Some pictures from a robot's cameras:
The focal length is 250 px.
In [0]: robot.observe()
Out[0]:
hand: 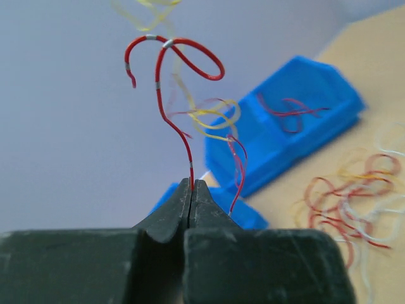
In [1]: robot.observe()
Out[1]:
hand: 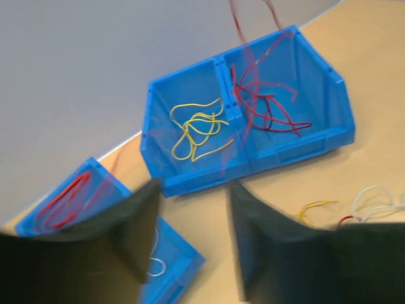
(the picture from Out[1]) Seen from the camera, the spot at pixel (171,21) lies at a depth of 20.1 inches.
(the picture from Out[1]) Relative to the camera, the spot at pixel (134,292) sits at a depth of 3.6 inches.
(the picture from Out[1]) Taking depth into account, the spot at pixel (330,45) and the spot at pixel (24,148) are 27.9 inches apart.
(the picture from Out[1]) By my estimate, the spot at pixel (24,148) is 20.1 inches from the camera.
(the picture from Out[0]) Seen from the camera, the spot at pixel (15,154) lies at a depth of 23.2 inches.
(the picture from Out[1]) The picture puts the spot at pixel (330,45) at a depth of 22.1 inches.
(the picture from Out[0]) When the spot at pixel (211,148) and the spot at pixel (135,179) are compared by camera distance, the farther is the spot at pixel (135,179).
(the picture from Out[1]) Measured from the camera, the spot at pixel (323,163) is 14.9 inches away.
